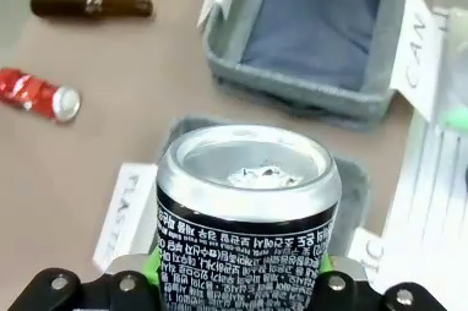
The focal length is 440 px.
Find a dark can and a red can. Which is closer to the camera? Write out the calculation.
Dark can: at (244, 252), depth: about 9.8 cm
Red can: at (34, 92), depth: about 57.7 cm
Compare the depths: 9.8 < 57.7
Answer: dark can
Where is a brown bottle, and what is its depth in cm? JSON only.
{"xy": [90, 3], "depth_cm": 61.1}
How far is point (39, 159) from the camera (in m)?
0.593
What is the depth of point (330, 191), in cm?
10.2
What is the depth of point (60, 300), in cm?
9.9
